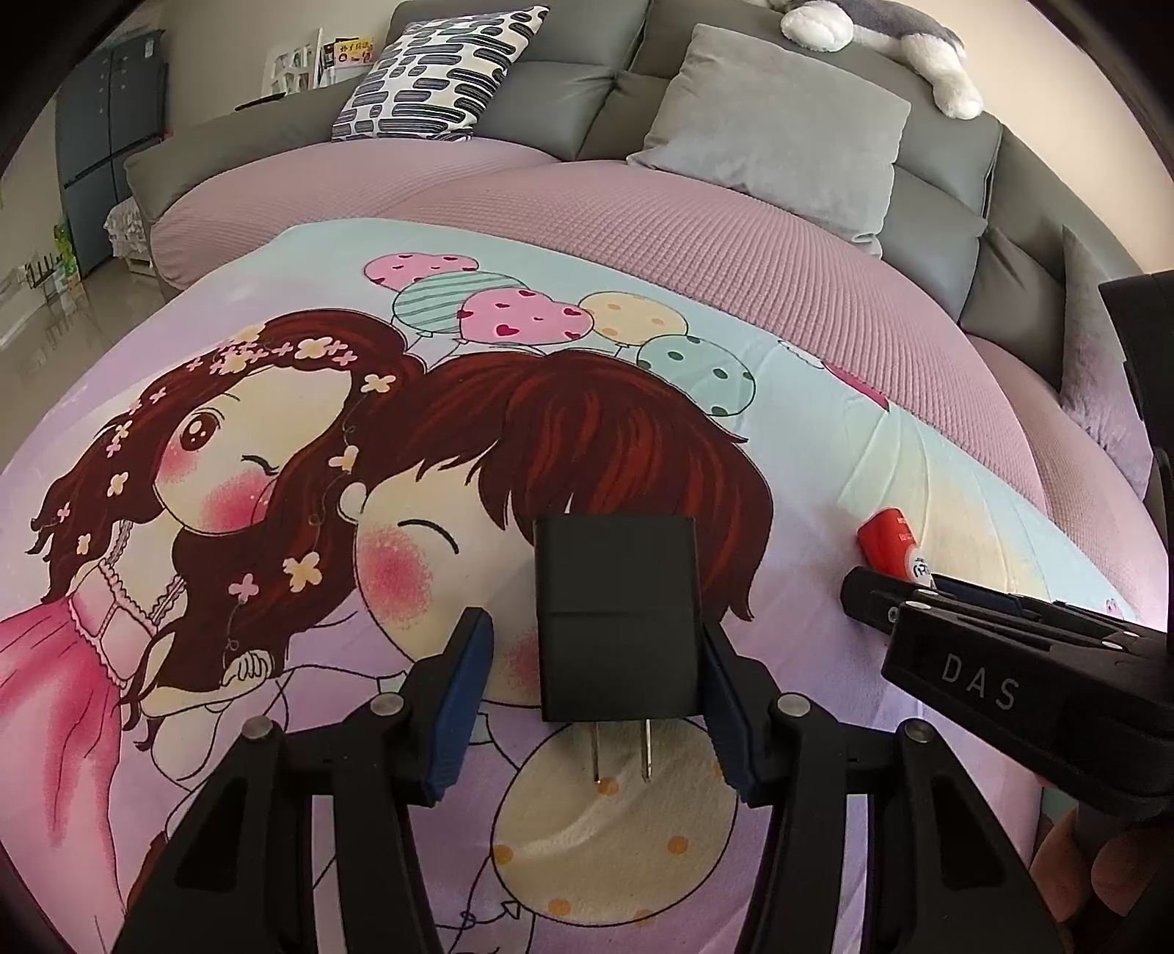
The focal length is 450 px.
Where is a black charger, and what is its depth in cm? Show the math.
Location: (617, 584)
Opposite edges: (539, 648), (700, 644)
Apparent size = √((700 - 539)² + (648 - 644)²) = 161 px
Real size ≈ 3.6 cm
Depth = focal length × real size / apparent size = 450 × 3.6 / 161 = 10.1 cm
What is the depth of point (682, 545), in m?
0.107
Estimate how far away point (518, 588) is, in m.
0.126
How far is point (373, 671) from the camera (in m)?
0.106
